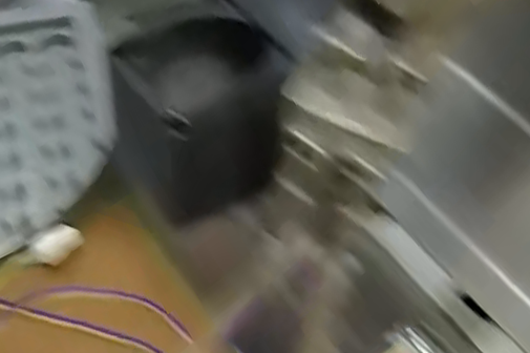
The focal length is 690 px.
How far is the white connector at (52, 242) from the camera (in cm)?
38.7
